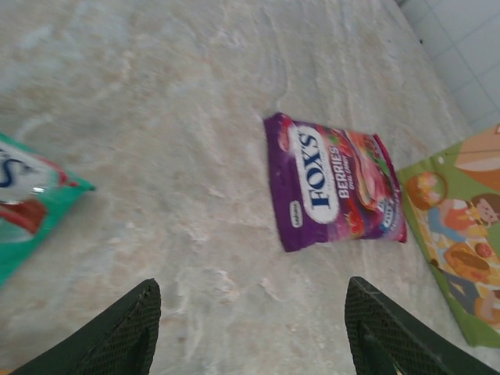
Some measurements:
- Which side edge of the image does the green packet near (39, 191) fail to be nearer to than the purple packet near (336, 191), left or right?
- right
- Under the rule 'ignore the purple packet near (336, 191) unless it is the farther of it and the green packet near (39, 191) from the lens', is the purple packet near (336, 191) ignored?
- no
- If a cover slid in from the right edge of the image, would the purple packet near (336, 191) be hidden before or after the green packet near (39, 191)?
- before
